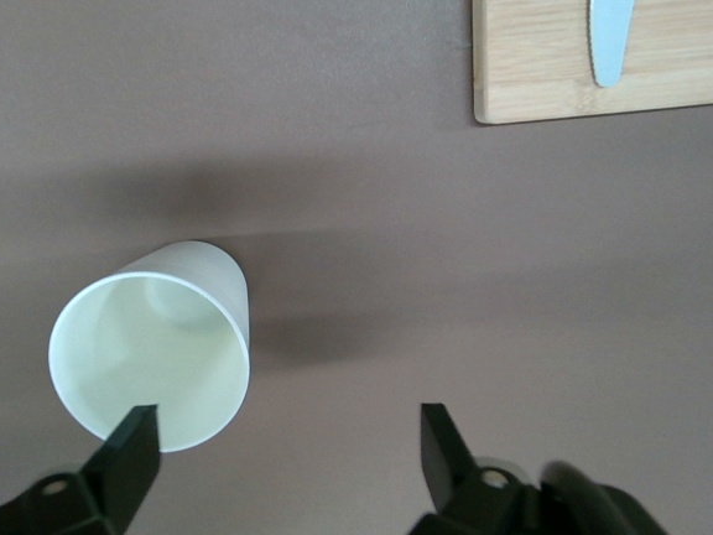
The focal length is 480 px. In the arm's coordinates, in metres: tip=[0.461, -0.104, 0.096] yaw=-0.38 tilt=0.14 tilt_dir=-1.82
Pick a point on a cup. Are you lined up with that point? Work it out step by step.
Cup: pixel (150, 354)
Where the gripper would land: (294, 306)
Gap right in the image ~ -0.067 m
Gap up in the image ~ -0.008 m
Image right, in the arm's axes = (cos(yaw), sin(yaw)) = (cos(-0.38), sin(-0.38)) = (0.929, -0.371)
Image up, in the arm's axes = (-sin(yaw), cos(yaw)) = (0.371, 0.929)
Move = gap right * image right + gap up * image up = -0.067 * (0.929, -0.371) + (-0.008) * (0.371, 0.929) = (-0.065, 0.017) m
Target = tip + move = (0.461, -0.104) + (-0.065, 0.017) = (0.396, -0.087) m
Distance to move = sqrt((-0.065)**2 + 0.017**2) = 0.067 m
Lined up (within 0.02 m)? 0.067 >= 0.02, so no
